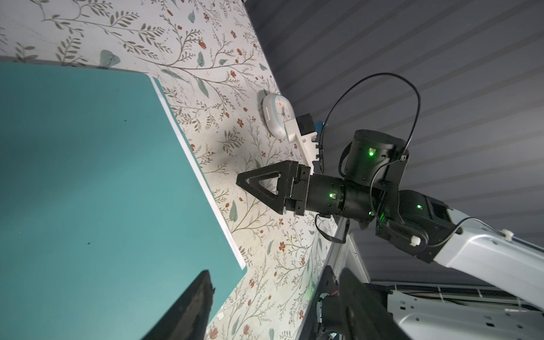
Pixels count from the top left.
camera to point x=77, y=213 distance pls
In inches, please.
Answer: The depth is 7.4 inches.
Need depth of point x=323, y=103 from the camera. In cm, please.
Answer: Depth: 57.9 centimeters.
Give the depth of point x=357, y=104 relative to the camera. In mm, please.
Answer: About 532 millimeters.
